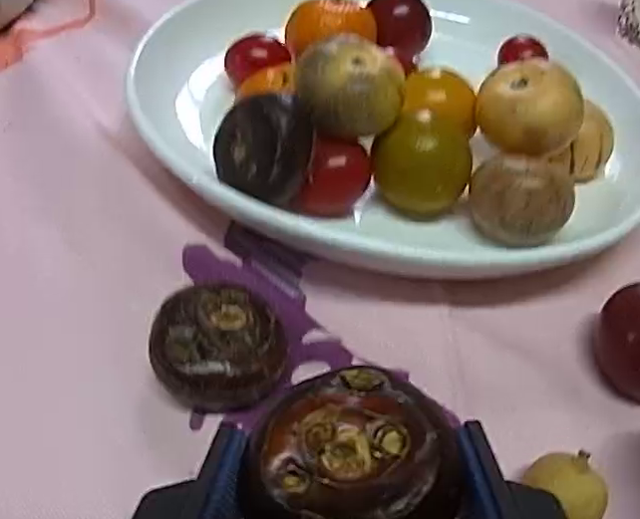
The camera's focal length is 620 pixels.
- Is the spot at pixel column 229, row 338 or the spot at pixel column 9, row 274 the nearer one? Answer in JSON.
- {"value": "spot at pixel column 229, row 338"}
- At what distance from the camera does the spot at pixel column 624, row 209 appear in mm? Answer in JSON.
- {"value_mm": 229}
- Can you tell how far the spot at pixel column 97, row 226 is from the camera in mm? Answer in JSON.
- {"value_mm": 227}
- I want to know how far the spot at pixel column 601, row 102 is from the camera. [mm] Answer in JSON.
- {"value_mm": 299}
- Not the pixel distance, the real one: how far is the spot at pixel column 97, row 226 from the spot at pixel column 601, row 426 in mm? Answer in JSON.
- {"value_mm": 199}
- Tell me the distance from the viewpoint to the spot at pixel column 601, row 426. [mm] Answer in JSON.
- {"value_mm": 187}
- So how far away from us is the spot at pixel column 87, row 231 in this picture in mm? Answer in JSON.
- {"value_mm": 225}
